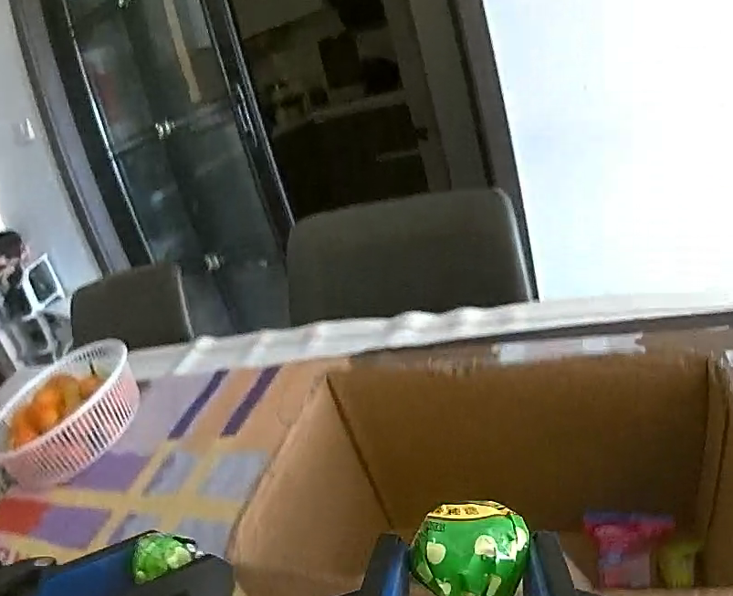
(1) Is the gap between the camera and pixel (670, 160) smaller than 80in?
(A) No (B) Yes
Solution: (B) Yes
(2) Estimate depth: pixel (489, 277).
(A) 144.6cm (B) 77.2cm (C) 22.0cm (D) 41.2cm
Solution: (B) 77.2cm
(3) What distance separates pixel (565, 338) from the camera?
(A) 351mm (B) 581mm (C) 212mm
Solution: (B) 581mm
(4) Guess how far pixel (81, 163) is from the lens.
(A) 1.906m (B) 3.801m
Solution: (A) 1.906m
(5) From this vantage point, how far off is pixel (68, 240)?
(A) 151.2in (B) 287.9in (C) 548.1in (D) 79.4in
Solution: (D) 79.4in
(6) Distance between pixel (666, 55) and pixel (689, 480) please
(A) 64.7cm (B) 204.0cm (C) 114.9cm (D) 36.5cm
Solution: (C) 114.9cm
